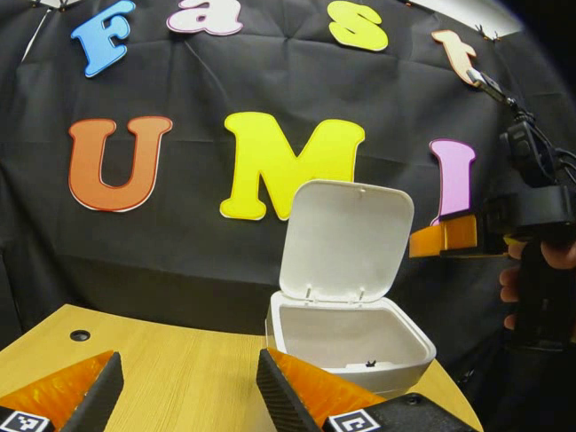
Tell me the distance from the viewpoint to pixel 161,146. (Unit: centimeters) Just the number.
59.1

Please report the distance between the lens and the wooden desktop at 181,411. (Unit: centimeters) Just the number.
32.8

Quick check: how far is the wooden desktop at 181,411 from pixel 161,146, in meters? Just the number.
0.619

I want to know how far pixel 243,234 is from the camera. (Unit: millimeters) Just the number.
646

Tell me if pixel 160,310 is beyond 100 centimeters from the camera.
No

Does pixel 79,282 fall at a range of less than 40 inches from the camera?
Yes

